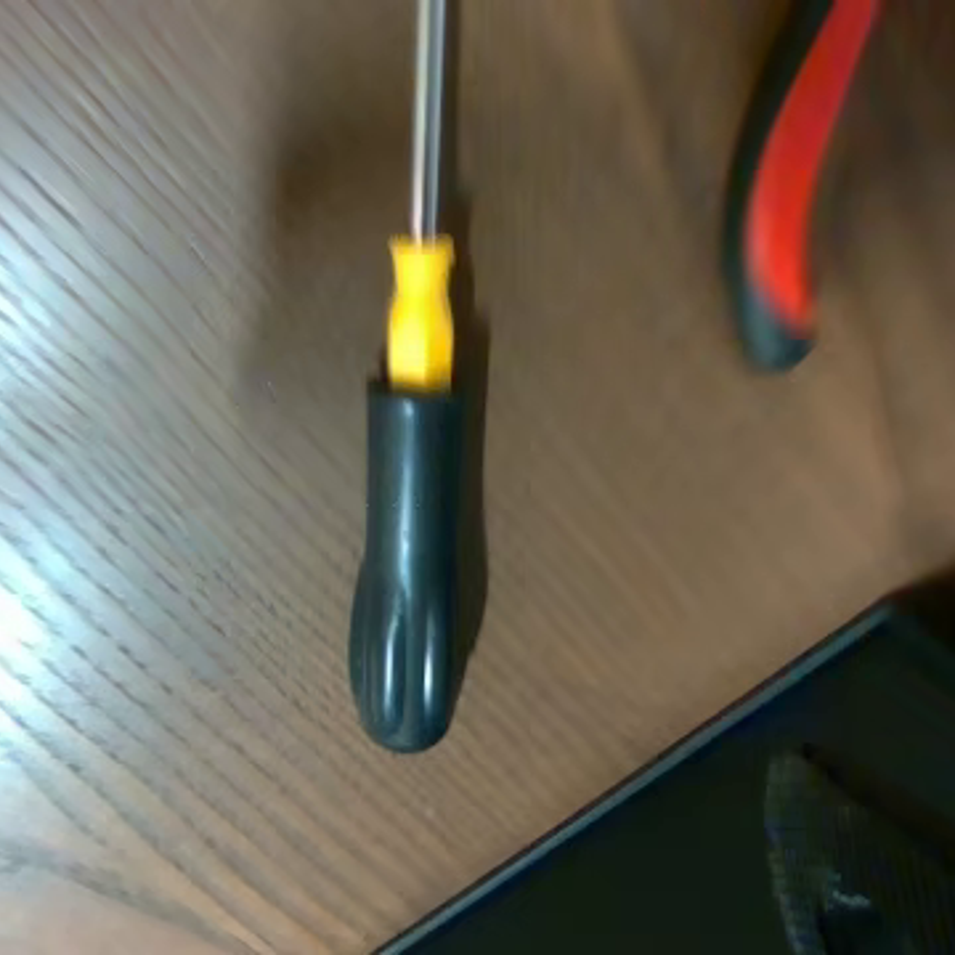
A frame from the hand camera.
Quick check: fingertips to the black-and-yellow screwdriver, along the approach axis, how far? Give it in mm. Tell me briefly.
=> Around 62 millimetres forward.
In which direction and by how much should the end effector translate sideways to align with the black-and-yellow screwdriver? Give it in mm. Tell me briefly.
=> Roughly 8 millimetres right.
